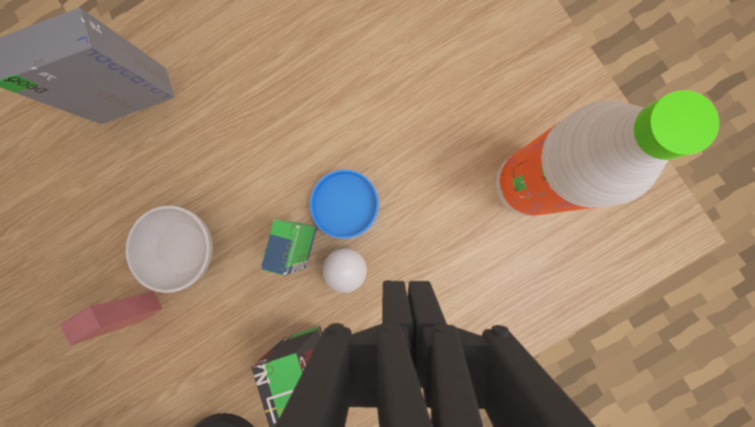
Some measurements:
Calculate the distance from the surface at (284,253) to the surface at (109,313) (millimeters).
169
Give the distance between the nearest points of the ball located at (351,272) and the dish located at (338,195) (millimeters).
11
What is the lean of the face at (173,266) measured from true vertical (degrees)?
89
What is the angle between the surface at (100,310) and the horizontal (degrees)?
90
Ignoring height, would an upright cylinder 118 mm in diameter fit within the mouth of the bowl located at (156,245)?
nope
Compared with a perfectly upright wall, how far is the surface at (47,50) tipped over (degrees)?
90
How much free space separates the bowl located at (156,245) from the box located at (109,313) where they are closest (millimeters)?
12
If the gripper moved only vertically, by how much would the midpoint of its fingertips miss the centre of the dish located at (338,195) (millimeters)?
84
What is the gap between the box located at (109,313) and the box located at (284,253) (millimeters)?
142
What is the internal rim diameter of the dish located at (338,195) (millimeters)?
66
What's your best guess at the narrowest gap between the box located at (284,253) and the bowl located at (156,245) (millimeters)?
71
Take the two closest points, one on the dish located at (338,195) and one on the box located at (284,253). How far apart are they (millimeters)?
3
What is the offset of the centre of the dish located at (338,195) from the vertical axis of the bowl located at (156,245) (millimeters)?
182
